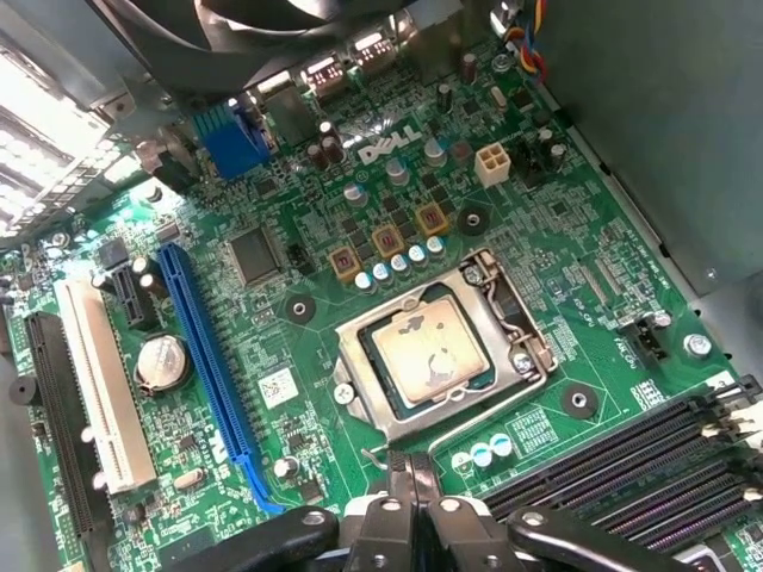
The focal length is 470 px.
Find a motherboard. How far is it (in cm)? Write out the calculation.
Position in the image: (298, 321)
Edges: (41, 468), (611, 190)
Apparent size = √((611 − 41)² + (468 − 190)²) = 634 px
Actual size ≈ 24.6 cm
Distance = focal length × actual size ÷ apparent size = 470 × 24.6 ÷ 634 = 18.2 cm
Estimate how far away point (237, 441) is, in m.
0.166
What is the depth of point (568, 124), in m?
0.195
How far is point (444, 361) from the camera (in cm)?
16.5
